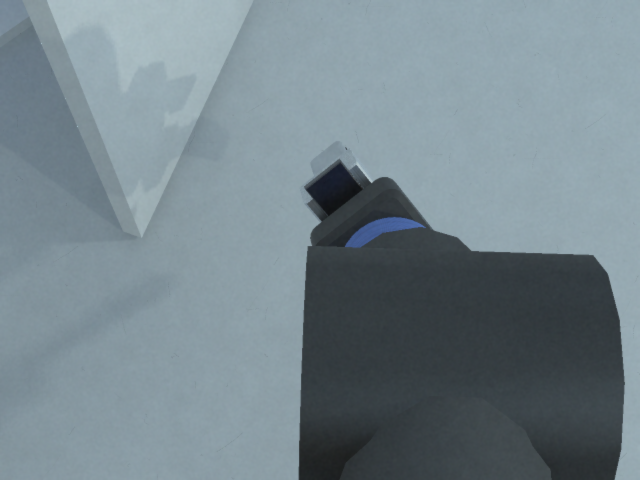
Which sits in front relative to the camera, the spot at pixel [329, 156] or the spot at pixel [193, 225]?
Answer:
Looks like the spot at pixel [329, 156].
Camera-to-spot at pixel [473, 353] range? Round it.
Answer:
It's about 33 cm away.
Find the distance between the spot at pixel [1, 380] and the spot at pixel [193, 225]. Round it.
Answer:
Approximately 16 cm.
